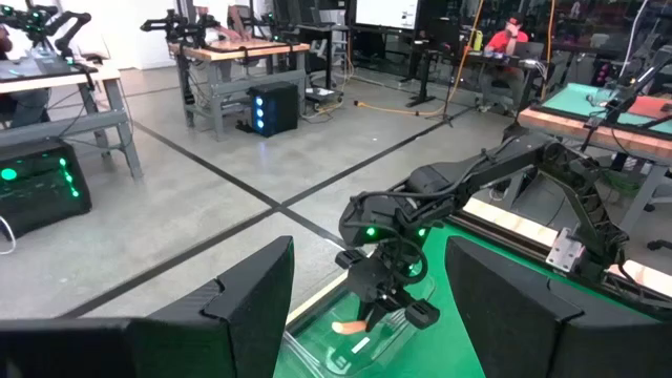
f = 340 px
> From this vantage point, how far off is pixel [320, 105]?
Roughly 440 centimeters.
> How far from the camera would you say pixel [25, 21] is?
Roughly 220 centimeters.
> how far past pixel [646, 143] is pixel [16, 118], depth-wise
Roughly 48 centimeters.
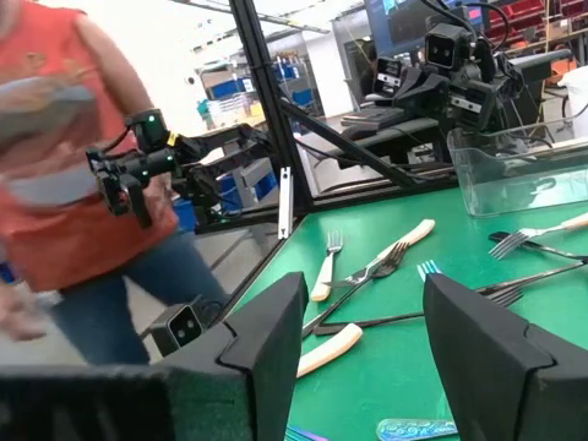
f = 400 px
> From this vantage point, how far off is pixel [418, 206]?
Roughly 65 centimeters.
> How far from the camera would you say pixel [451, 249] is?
Roughly 48 centimeters.
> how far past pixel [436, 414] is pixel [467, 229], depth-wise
Roughly 24 centimeters.
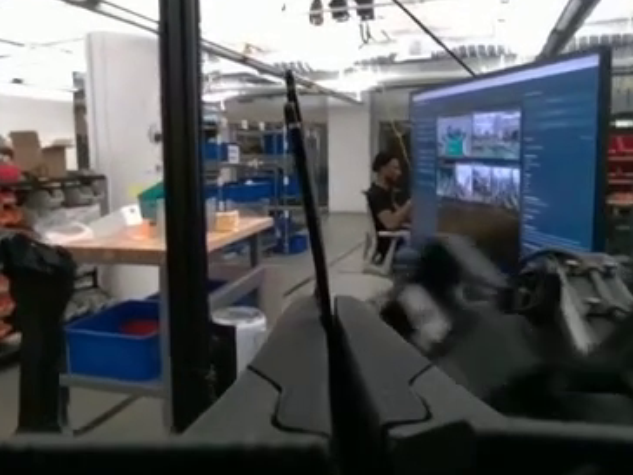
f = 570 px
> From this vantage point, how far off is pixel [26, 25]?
Roughly 452 centimeters.
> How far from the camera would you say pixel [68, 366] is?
Roughly 238 centimeters.
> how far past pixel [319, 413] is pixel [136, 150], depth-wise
Roughly 421 centimeters.
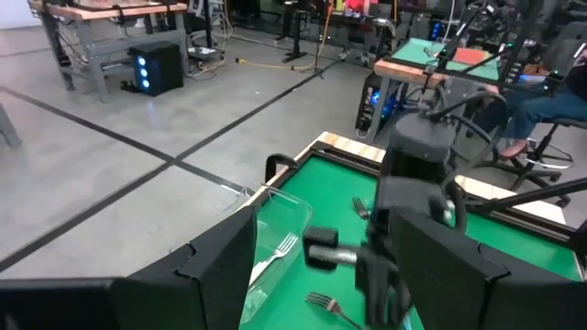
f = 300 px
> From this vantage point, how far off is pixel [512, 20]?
Roughly 259 centimeters.
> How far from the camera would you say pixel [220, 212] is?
Roughly 188 centimeters.
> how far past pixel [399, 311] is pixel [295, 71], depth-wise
Roughly 401 centimeters.
